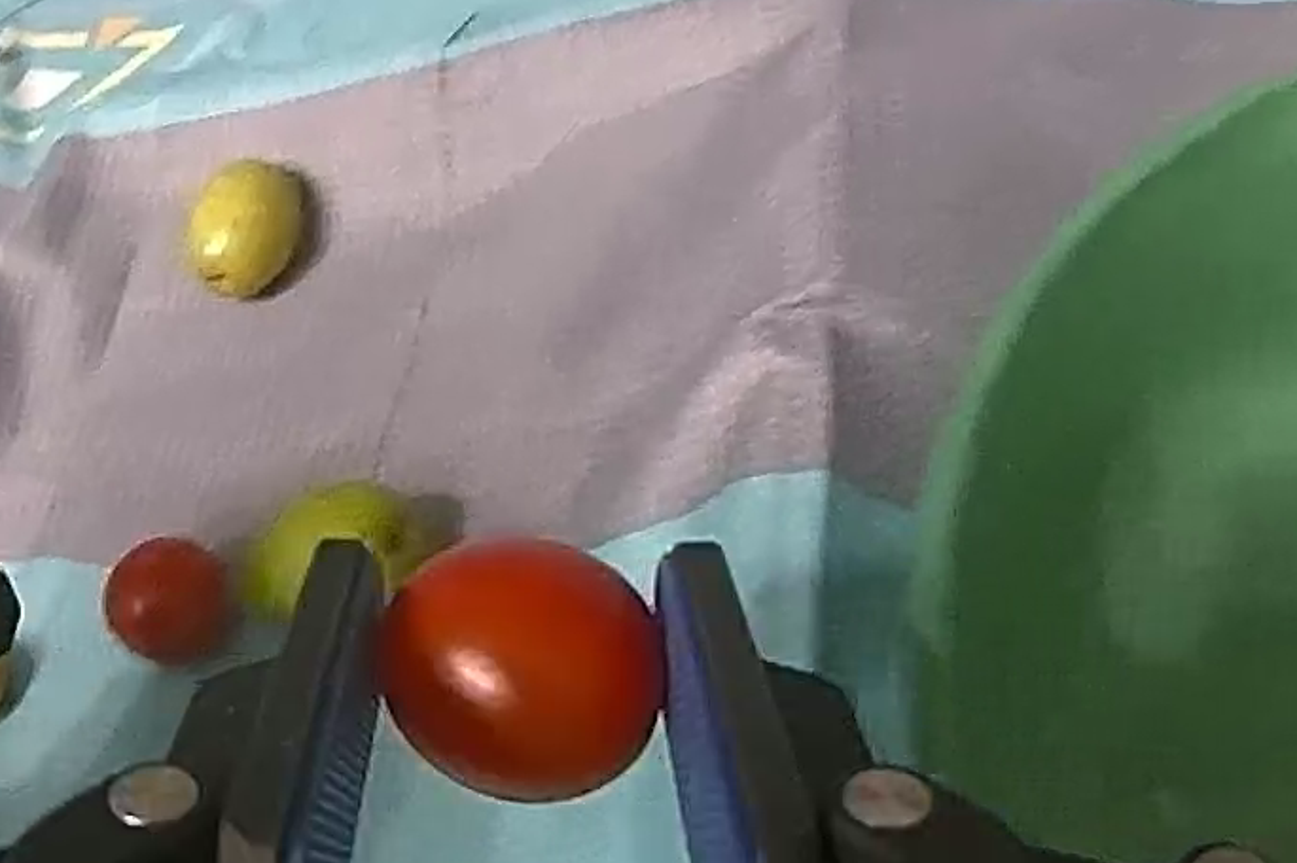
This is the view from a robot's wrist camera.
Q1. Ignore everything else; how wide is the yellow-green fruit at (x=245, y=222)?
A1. about 3.6 cm

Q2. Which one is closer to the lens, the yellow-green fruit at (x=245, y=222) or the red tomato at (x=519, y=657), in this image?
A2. the red tomato

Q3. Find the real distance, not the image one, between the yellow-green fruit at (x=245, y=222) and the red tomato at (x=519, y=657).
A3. about 25.9 cm

